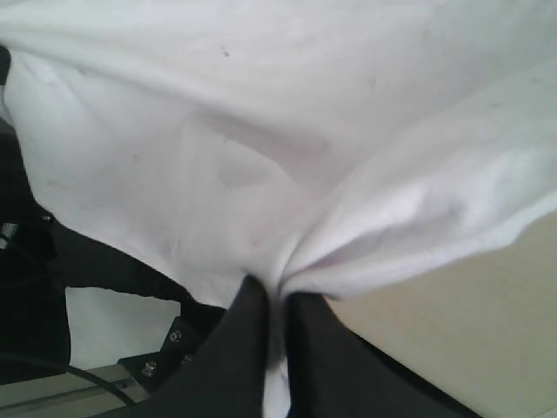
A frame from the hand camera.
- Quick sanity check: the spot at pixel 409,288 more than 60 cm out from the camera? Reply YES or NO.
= NO.
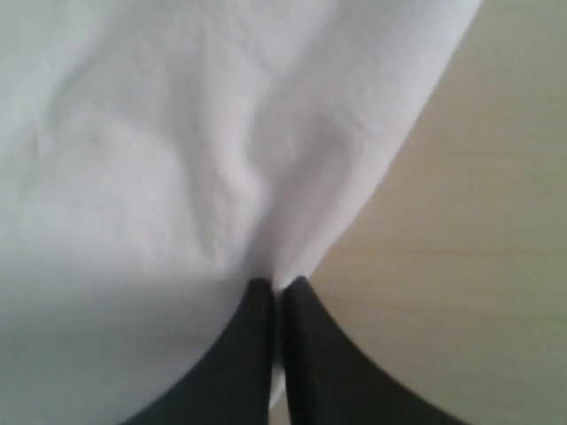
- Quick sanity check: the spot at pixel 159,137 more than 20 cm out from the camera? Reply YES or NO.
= NO.
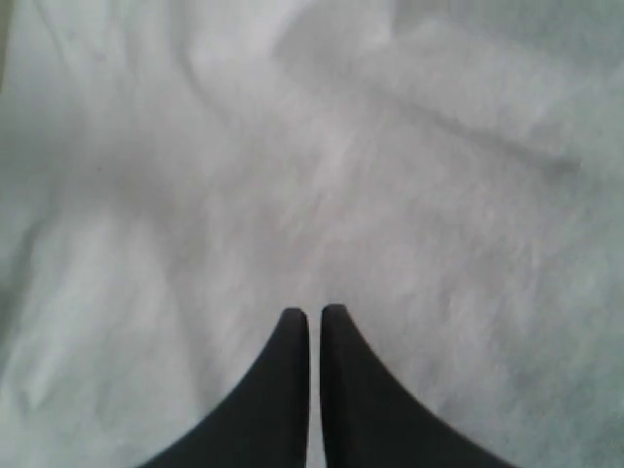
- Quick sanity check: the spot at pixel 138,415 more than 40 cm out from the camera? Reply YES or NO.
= NO.
